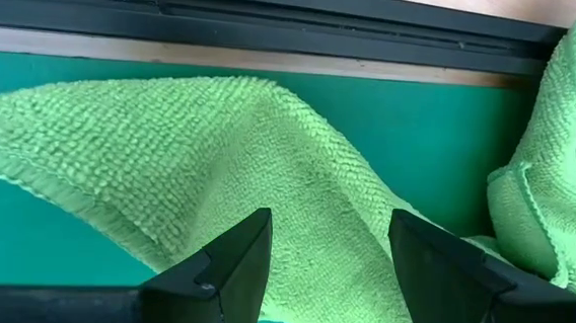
### How far off is the surface at x=195, y=114 from whoever took this picture? Use centimetres.
9.1

### Let me check the distance from the surface at x=195, y=114 to the surface at x=525, y=69. Use centimetres.
13.8

### How far apart, point to point, are the surface at x=503, y=115 and the surface at x=59, y=21? Use centimetres.
18.5

### how far apart the surface at x=15, y=321 and the surface at x=355, y=284
Use centimetres.
12.3

### Camera distance of the surface at x=355, y=284? Use centimetres.
13.9

